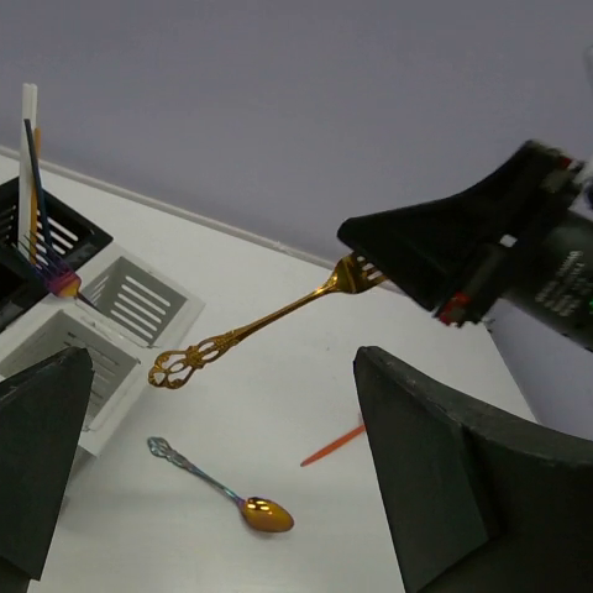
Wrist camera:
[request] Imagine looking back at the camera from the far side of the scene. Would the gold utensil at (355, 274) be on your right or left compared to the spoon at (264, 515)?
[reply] Left.
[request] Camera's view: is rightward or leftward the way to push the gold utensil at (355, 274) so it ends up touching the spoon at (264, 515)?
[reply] Leftward.
